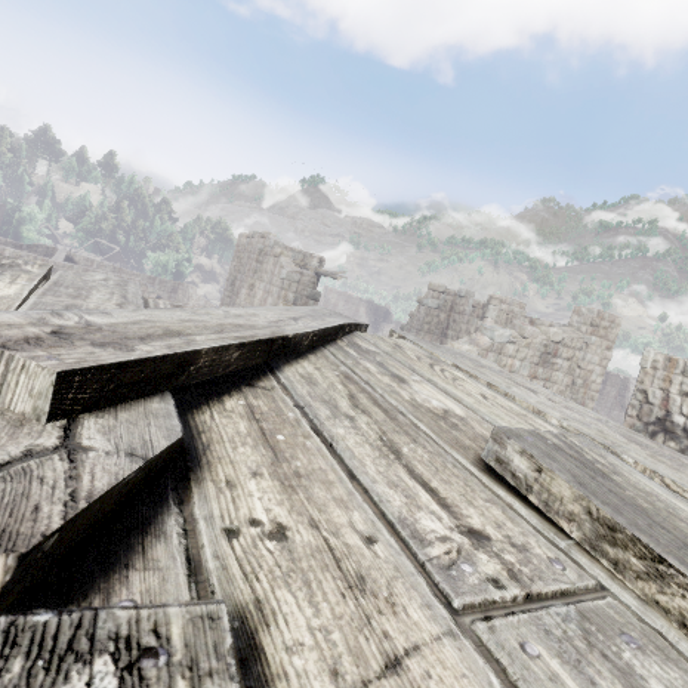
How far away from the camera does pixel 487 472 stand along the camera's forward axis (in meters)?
2.05

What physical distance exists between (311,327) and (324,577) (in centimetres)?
210

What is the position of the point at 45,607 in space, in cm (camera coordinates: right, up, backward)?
(-56, -49, -93)

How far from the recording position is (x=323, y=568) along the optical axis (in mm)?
1221

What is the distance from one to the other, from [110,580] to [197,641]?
0.36 m

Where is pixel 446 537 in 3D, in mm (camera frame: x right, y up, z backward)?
(315, -593, -1496)

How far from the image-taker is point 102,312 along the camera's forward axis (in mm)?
1969

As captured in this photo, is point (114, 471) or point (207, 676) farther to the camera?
point (114, 471)

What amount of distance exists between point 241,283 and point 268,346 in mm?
27431

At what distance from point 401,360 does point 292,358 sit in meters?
1.07

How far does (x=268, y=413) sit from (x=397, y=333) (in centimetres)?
290

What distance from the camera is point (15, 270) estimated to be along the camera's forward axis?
3129mm

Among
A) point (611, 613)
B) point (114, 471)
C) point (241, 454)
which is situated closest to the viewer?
point (114, 471)

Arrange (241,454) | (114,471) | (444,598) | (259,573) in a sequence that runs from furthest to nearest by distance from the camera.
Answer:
(241,454)
(444,598)
(259,573)
(114,471)

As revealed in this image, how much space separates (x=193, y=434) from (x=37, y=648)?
1038 mm

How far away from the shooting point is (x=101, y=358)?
1.37 m

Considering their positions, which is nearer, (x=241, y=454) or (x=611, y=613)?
(x=611, y=613)

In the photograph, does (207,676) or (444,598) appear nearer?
(207,676)

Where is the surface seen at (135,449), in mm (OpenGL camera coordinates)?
(-515, -257, -1199)

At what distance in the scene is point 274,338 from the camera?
2.48 meters

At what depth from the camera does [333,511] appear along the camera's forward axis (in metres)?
1.47

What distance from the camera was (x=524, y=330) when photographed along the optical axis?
1651 centimetres

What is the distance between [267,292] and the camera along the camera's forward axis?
23950 millimetres
